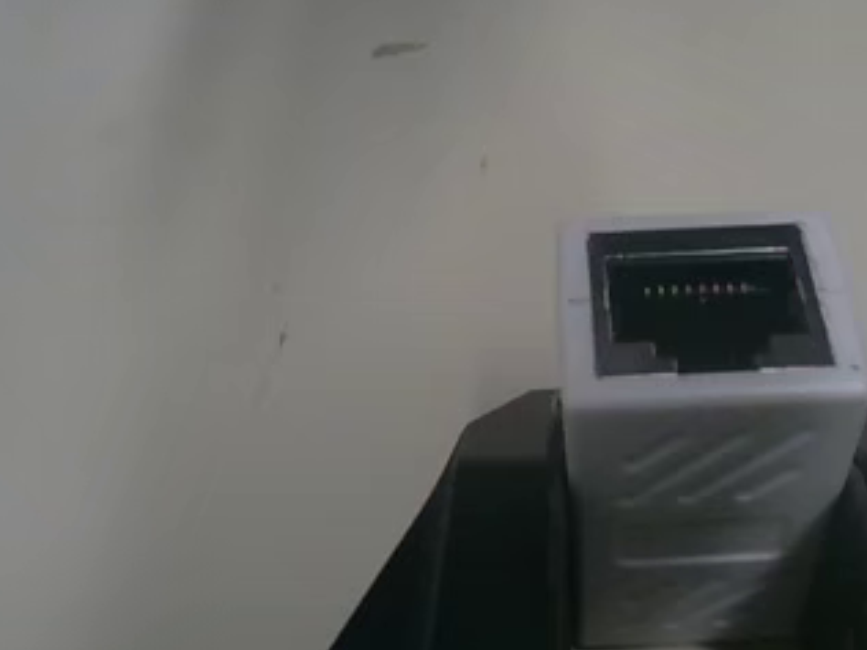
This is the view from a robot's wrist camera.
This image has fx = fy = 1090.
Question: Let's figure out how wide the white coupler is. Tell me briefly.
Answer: Looks like 2.0 cm.

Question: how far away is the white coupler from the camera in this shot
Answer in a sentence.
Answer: It's roughly 7.0 cm from the lens.

